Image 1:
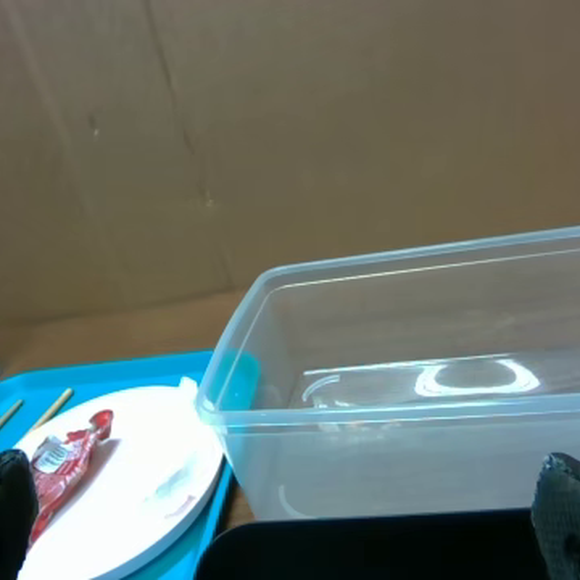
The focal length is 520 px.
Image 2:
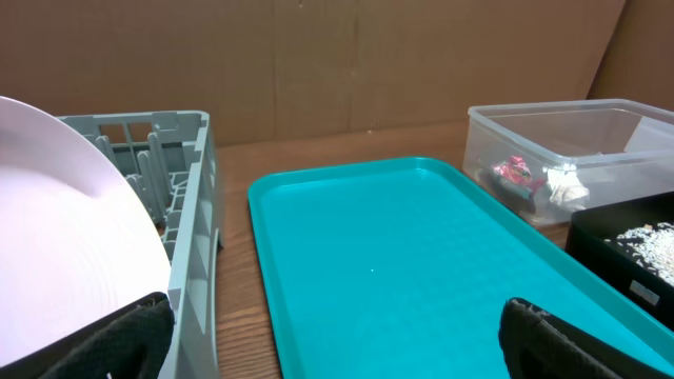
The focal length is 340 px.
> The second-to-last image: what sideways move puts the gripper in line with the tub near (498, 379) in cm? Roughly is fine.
Approximately 16 cm to the right.
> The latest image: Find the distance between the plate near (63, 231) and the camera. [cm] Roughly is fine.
It's about 19 cm away.
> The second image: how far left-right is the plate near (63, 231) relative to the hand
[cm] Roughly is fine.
That's 15 cm to the left.
